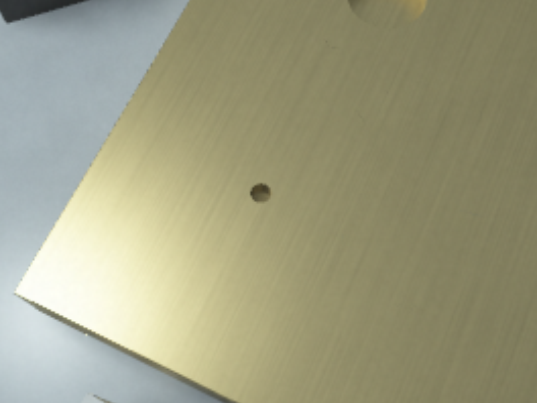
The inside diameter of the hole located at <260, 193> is 7 mm.
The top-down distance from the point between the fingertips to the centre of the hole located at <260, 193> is 105 mm.
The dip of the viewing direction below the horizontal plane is 67 degrees.
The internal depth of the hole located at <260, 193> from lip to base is 7 mm.
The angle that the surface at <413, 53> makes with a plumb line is 90 degrees.
